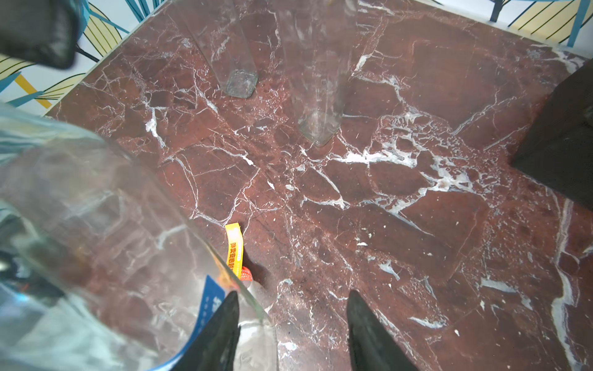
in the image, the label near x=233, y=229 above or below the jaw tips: above
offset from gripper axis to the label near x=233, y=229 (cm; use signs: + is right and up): -8.2, -9.6
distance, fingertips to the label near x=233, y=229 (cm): 21.0
